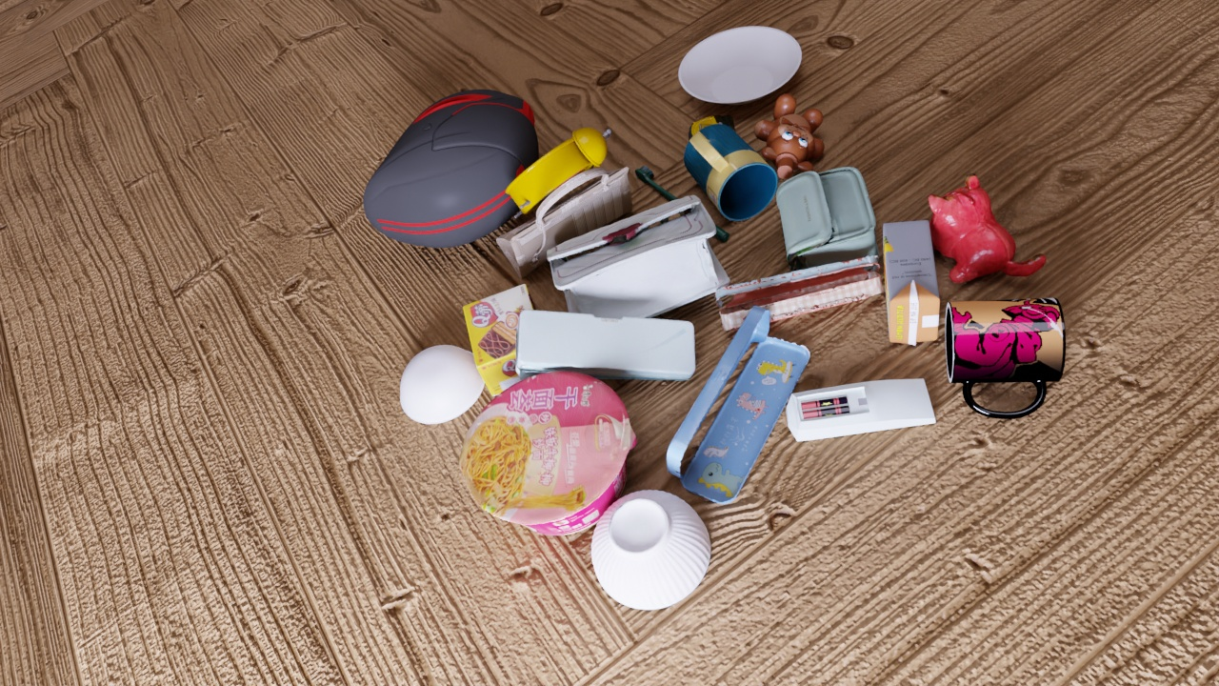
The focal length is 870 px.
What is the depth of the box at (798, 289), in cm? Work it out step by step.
Endpoints: (719, 310), (881, 275)
Actual size ≈ 18.8 cm
Size in the image = √((881 - 719)² + (310 - 275)²) = 166 px
Depth = focal length × actual size / size in the image = 870 × 18.8 / 166 = 98.5 cm
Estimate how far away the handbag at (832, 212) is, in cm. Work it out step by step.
Endpoints: (810, 170), (827, 264)
Actual size ≈ 11.1 cm
Size in the image = √((827 - 810)² + (264 - 170)²) = 96 px
Depth = focal length × actual size / size in the image = 870 × 11.1 / 96 = 100.6 cm
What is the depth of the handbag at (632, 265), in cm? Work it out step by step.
Endpoints: (554, 286), (715, 225)
Actual size ≈ 20.5 cm
Size in the image = √((715 - 554)² + (286 - 225)²) = 172 px
Depth = focal length × actual size / size in the image = 870 × 20.5 / 172 = 103.7 cm
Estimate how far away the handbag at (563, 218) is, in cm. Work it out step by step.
Endpoints: (501, 250), (628, 173)
Actual size ≈ 18.1 cm
Size in the image = √((628 - 501)² + (250 - 173)²) = 149 px
Depth = focal length × actual size / size in the image = 870 × 18.1 / 149 = 105.7 cm
